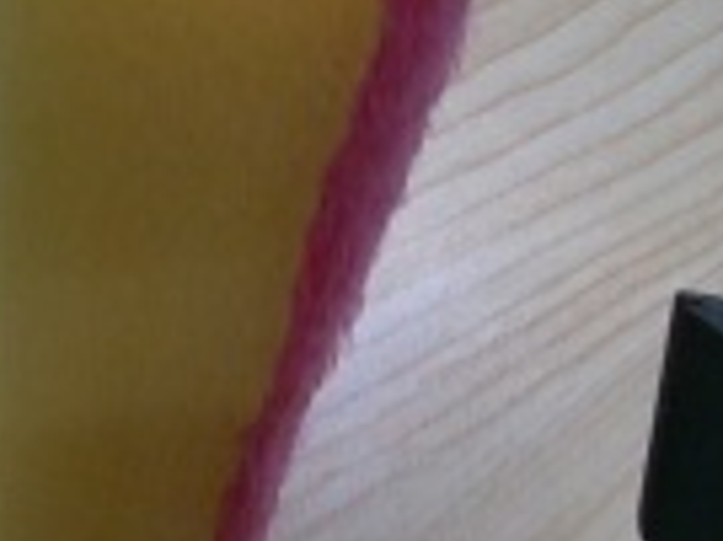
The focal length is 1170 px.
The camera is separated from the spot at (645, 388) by 18.7 centimetres.
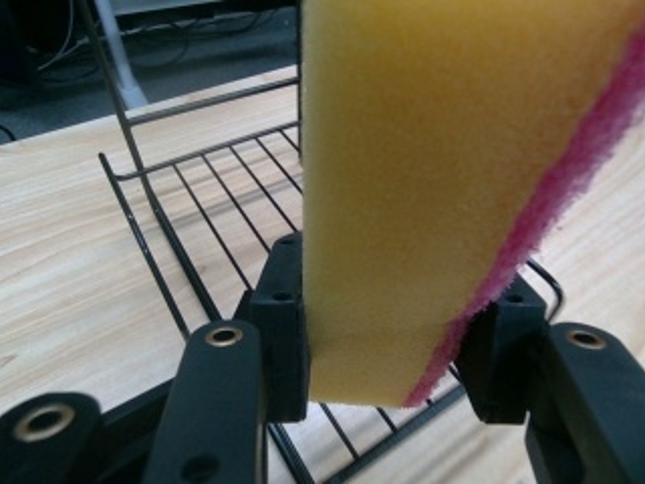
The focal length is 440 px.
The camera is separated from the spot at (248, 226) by 27.1 centimetres.
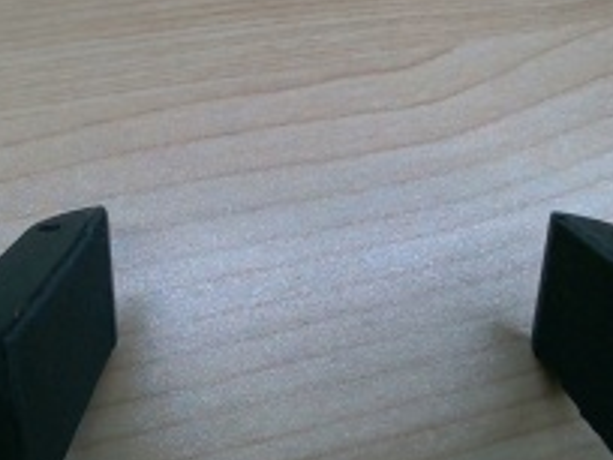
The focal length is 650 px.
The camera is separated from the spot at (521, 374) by 10.6 centimetres.
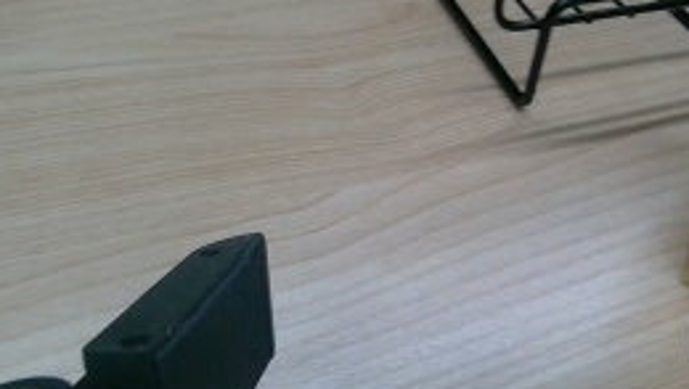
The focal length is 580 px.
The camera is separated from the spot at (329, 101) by 21.0 centimetres.
